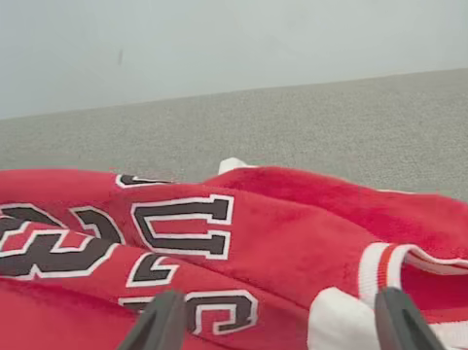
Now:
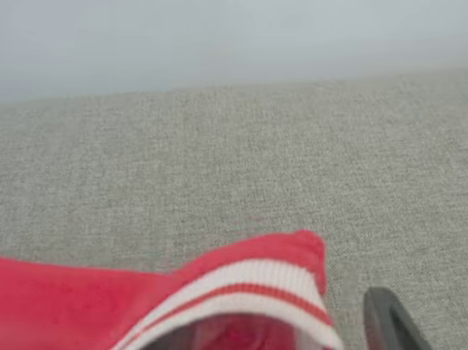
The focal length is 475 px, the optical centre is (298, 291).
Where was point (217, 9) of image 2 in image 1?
[277, 67]
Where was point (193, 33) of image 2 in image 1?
[264, 82]
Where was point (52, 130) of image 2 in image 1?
[197, 96]
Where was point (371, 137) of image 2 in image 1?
[350, 87]
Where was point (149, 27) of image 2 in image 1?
[239, 80]
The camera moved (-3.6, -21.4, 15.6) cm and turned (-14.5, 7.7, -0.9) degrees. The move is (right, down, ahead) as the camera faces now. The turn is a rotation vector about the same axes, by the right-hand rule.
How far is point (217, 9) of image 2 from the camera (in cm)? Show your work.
Match in image 1: (277, 67)
Lens distortion: small
With the camera's turn undone = (277, 67) rotated by (14.5, -7.7, 0.9) degrees = (208, -111)
Parallax in y = -111 - 9 = -120 px
Pixels from centre = -111 - 291 = -402 px
Depth = (focal length * move down - pixels from centre * move ahead) / parallax = (475 * (-21.4) - (-402) * 15.6) / (-120) = (-10165 - (-6271.2)) / (-120) = -3893.8 / (-120) = 32.4 cm
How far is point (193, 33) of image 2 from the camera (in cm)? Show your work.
Match in image 1: (264, 82)
Lens distortion: small
With the camera's turn undone = (264, 82) rotated by (14.5, -7.7, 0.9) degrees = (192, -91)
Parallax in y = -91 - 33 = -124 px
Pixels from centre = -91 - 291 = -382 px
Depth = (focal length * move down - pixels from centre * move ahead) / parallax = (475 * (-21.4) - (-382) * 15.6) / (-124) = (-10165 - (-5959.2)) / (-124) = -4205.8 / (-124) = 33.9 cm
